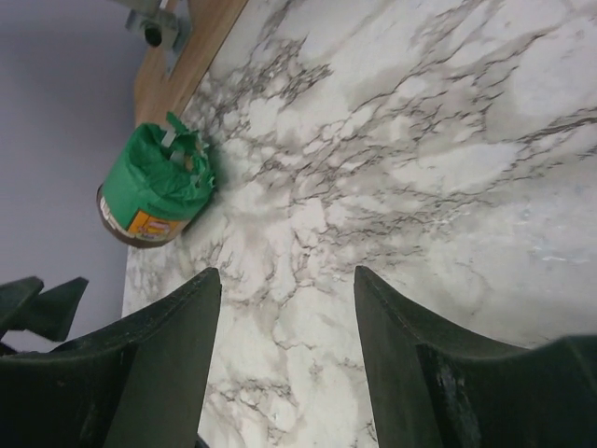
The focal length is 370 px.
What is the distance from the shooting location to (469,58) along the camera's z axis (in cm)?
20.4

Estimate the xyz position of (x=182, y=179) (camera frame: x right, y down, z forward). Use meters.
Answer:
(-0.128, -0.050, 0.396)

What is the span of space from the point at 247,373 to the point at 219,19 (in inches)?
15.99

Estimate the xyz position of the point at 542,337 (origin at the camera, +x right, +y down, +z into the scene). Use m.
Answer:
(0.111, 0.051, 0.166)

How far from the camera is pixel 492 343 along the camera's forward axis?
0.249 ft

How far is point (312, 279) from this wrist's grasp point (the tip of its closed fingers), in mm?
143

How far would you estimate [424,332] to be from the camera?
0.079 metres

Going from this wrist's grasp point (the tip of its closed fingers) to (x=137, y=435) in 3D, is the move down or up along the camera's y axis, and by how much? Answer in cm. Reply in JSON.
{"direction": "down", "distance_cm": 2.3}

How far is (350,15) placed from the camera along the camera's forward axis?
281 mm

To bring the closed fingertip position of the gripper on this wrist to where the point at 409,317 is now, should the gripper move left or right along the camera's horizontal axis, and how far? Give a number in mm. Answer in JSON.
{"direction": "right", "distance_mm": 33}

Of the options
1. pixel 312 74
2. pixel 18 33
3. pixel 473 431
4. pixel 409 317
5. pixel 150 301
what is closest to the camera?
pixel 473 431

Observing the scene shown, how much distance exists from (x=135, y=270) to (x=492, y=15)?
2.120ft

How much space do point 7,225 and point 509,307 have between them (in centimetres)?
77.6

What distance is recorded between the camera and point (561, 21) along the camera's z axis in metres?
0.170

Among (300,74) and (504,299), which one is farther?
(300,74)

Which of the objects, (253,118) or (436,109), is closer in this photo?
(436,109)

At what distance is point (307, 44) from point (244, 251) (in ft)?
0.666

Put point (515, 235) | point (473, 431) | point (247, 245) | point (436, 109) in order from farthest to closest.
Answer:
1. point (247, 245)
2. point (436, 109)
3. point (515, 235)
4. point (473, 431)

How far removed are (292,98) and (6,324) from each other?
330mm

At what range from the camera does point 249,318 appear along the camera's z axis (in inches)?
14.05

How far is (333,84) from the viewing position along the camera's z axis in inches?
11.39

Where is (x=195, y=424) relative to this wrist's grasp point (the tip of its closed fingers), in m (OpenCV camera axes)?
(-0.026, 0.041, -0.038)

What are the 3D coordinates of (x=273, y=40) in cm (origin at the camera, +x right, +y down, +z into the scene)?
(-2.7, -18.5, 36.4)

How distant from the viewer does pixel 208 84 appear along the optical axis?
47.8 cm

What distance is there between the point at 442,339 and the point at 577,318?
123mm

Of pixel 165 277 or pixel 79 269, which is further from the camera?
pixel 79 269

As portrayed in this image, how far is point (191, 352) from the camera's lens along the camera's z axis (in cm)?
10.7
